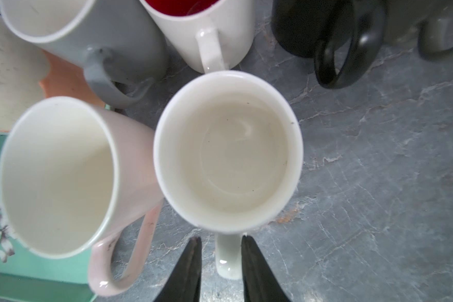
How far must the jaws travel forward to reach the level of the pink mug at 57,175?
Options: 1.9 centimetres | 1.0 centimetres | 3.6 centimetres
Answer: 3.6 centimetres
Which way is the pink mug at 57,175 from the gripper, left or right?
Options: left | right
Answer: left
